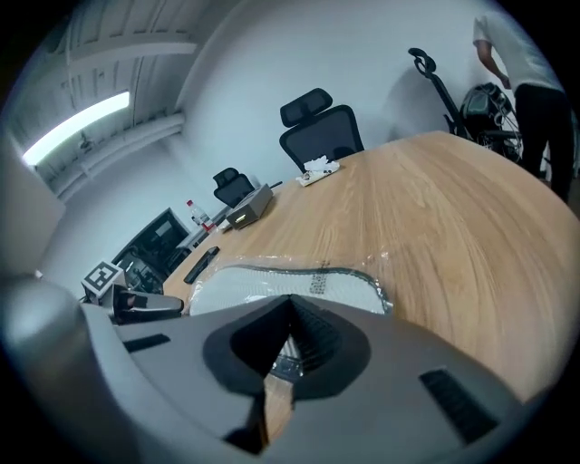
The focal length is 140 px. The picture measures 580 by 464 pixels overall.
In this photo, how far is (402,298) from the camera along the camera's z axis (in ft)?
0.29

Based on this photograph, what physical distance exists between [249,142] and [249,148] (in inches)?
2.73

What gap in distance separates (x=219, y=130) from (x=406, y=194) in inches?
85.38

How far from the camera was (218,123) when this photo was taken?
4.716ft

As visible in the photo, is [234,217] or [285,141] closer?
[234,217]

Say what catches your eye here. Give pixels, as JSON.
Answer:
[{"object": "clear plastic bag", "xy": [386, 288]}]

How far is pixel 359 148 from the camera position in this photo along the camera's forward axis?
763 mm

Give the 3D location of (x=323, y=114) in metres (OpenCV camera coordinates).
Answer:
(0.218, -0.755, 0.731)

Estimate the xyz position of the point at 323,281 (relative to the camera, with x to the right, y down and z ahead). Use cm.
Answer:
(3.7, 5.7, 14.5)

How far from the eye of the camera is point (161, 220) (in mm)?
1934

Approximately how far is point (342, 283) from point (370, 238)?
0.07m

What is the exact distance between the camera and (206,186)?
227.4 cm

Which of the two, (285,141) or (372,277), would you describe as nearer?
(372,277)

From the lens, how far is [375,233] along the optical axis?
157 millimetres

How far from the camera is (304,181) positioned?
0.48m

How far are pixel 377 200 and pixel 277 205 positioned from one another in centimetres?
32.9

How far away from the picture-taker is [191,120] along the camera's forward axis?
5.001 ft

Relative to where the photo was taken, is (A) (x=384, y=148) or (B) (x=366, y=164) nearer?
(B) (x=366, y=164)
